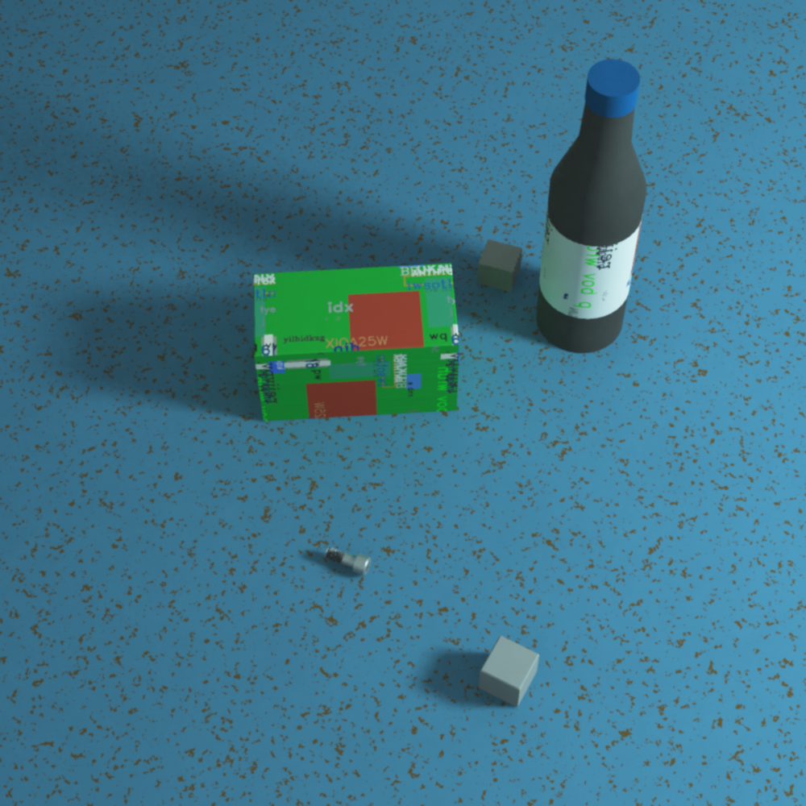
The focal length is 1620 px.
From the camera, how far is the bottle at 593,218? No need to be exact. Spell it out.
nine hundred eighty-three millimetres

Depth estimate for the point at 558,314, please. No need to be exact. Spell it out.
one thousand seventy-three millimetres

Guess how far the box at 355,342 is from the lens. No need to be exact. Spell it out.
one thousand twelve millimetres

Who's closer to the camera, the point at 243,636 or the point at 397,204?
the point at 243,636

